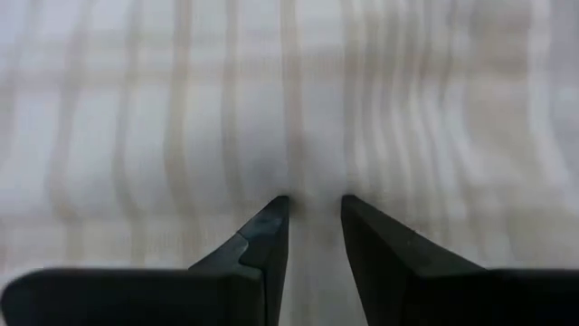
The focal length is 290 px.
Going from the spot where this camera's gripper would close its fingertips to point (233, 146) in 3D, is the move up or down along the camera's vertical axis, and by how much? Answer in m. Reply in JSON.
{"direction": "up", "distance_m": 0.025}

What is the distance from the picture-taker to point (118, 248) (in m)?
0.115

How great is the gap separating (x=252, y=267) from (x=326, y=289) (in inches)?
2.53

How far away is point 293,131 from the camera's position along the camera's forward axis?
0.115m

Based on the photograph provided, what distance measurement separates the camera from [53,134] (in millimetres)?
118

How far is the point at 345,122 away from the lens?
0.380ft

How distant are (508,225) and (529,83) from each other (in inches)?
2.23

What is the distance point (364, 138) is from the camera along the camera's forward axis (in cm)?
11.5

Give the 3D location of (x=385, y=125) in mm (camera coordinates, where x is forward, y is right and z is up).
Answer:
(116, 38, 15)

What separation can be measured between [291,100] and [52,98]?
0.100 meters

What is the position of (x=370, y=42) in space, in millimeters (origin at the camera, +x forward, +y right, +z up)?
(117, 33, 49)

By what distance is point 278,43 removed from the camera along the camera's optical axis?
0.119 m

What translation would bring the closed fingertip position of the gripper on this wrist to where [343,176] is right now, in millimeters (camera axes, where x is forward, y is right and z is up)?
(4, 10, 14)

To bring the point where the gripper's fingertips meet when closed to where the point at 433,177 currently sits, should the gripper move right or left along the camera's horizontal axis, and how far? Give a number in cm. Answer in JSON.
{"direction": "right", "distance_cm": 4.5}

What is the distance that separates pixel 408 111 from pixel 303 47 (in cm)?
4.9

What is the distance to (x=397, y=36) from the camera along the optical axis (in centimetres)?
11.7

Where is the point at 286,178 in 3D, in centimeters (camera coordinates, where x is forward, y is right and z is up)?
(11.4, -0.1, -0.6)

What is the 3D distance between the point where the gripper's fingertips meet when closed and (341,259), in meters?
0.021

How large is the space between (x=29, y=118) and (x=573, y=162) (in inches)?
8.45

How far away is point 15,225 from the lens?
0.115 m

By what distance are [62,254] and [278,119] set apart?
10.0 centimetres

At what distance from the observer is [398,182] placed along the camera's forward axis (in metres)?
0.111
